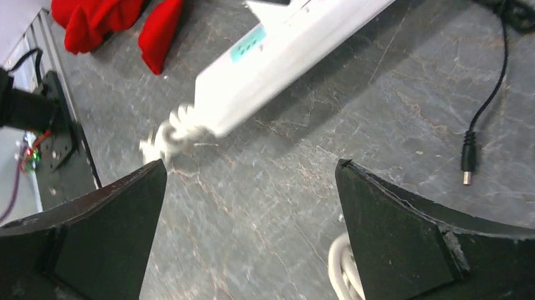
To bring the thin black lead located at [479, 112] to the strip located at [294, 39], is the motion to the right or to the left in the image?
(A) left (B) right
A

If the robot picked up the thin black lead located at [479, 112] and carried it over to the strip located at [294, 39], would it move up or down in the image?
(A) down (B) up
B

